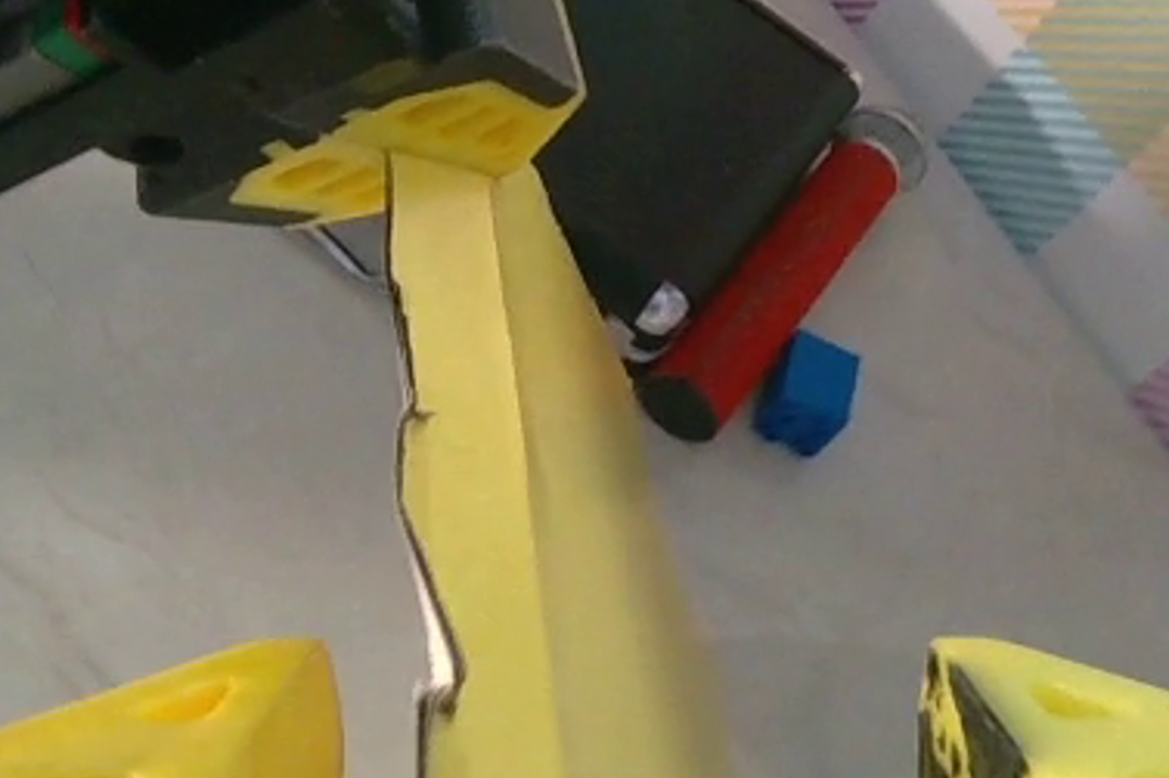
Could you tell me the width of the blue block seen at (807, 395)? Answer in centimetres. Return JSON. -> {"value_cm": 3.6}
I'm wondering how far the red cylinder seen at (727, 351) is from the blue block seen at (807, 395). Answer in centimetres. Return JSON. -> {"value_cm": 4.1}
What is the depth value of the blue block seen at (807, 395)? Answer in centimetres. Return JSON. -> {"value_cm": 51.5}
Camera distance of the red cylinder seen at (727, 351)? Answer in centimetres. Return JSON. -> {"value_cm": 50.6}
